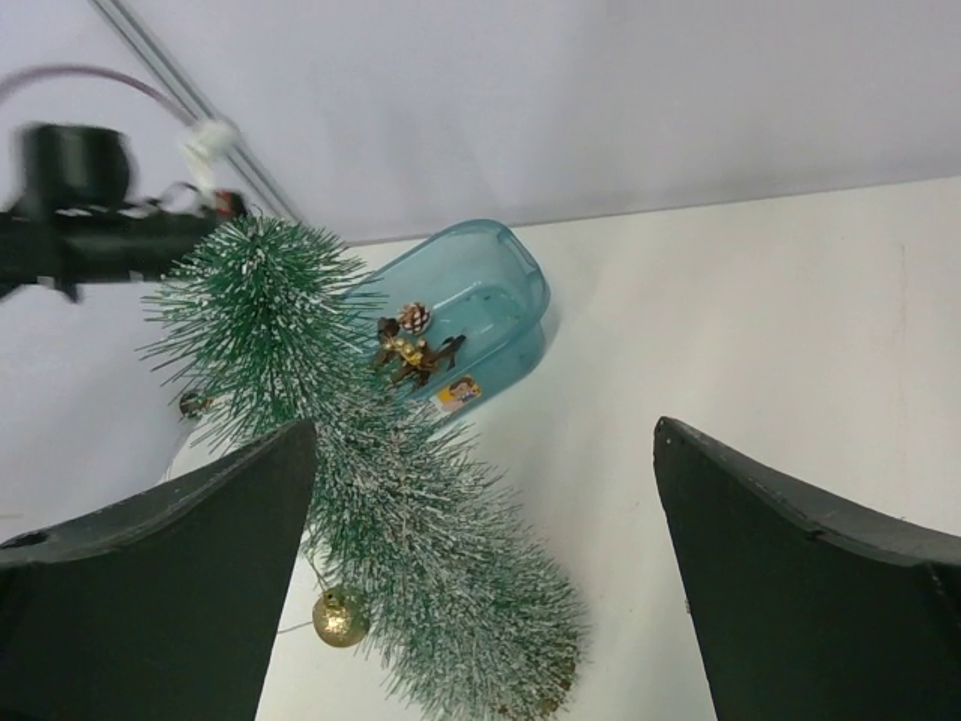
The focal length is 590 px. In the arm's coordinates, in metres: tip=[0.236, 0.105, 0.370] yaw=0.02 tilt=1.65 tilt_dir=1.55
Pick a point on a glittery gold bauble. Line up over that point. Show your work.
Glittery gold bauble: pixel (341, 624)
Where the gripper would land: below the image
Gap right in the image ≈ -0.189 m
Gap up in the image ≈ 0.044 m
Image right, in the arm's axes = (cos(yaw), sin(yaw)) = (cos(0.02), sin(0.02)) = (1.000, 0.020)
Image up, in the arm's axes = (-sin(yaw), cos(yaw)) = (-0.020, 1.000)
Move = gap right × image right + gap up × image up = -0.189 × (1.000, 0.020) + 0.044 × (-0.020, 1.000) = (-0.190, 0.040) m
Goal = tip + move = (0.236, 0.105) + (-0.190, 0.040) = (0.046, 0.145) m
Length of the move = √((-0.190)² + 0.040²) = 0.194 m
Lined up before moving (within 0.02 m)? 0.194 ≥ 0.02, so no
